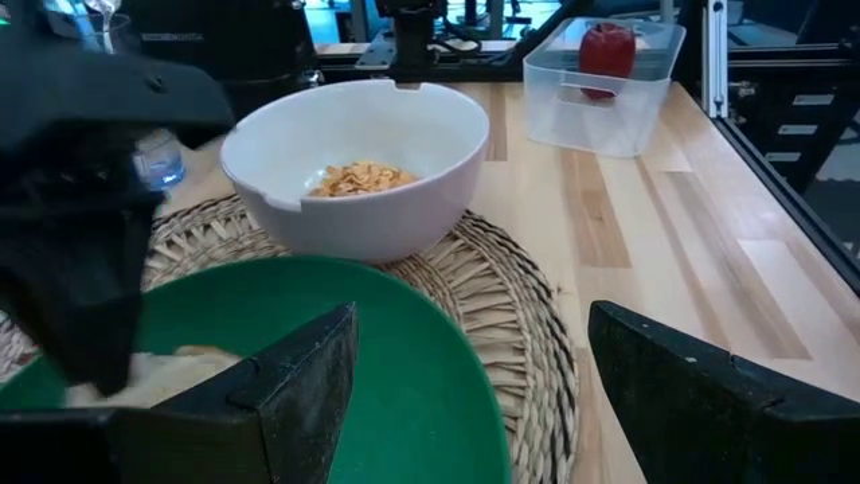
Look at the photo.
> Find a plate and give the pixel. If it isn't there, say can't see it.
390,377
